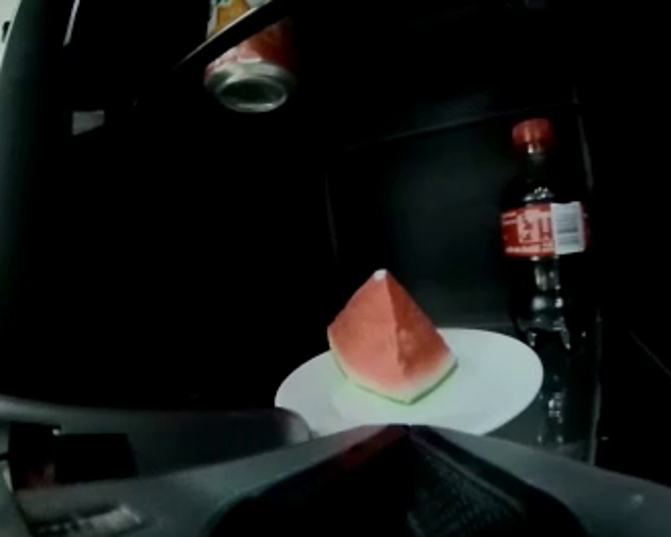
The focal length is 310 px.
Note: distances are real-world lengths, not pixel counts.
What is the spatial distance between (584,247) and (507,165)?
0.134 metres

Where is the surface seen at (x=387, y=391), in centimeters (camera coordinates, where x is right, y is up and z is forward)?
(2.5, -6.3, 14.9)

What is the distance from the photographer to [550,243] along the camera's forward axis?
148 millimetres

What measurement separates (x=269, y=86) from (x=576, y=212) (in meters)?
0.206

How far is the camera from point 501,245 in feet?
0.843

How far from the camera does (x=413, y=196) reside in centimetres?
30.2

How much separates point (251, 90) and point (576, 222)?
220mm

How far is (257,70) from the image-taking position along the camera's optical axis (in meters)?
0.169

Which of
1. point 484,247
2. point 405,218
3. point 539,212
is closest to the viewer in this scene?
point 539,212

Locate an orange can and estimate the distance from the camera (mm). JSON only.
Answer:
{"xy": [251, 66], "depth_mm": 167}

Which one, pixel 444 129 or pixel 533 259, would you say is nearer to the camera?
pixel 533 259

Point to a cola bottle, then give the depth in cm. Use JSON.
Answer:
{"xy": [543, 249], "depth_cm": 15.2}

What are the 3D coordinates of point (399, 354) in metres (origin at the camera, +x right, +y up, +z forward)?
(0.032, -0.044, 0.151)

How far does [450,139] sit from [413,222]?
92 millimetres

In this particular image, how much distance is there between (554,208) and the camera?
145 millimetres

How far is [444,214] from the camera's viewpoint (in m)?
0.285

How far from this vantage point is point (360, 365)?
0.520 ft

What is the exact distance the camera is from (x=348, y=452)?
0.081m

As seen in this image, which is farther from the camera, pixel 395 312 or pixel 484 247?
pixel 484 247
